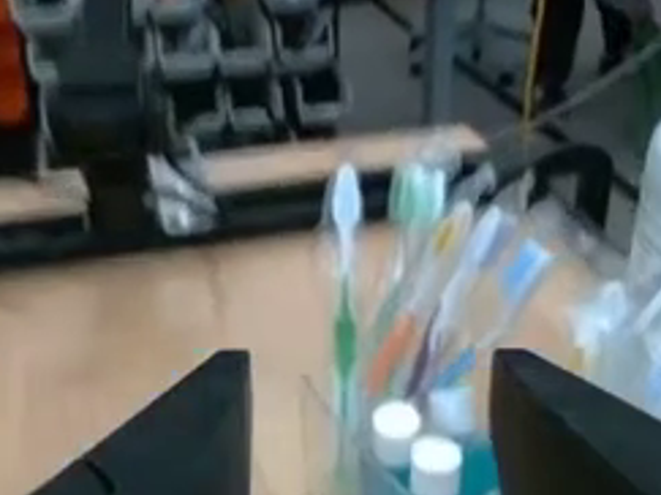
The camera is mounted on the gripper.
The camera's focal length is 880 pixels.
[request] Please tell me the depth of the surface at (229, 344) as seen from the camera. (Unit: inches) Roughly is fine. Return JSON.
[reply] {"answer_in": 25}
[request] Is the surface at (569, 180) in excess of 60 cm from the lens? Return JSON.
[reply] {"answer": true}
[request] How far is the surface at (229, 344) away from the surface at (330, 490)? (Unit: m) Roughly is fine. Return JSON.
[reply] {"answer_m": 0.16}
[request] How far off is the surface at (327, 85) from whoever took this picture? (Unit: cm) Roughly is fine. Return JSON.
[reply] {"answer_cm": 241}
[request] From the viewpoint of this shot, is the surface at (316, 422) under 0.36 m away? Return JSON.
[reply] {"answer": false}
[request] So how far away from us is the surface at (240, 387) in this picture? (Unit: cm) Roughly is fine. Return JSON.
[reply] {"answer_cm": 9}
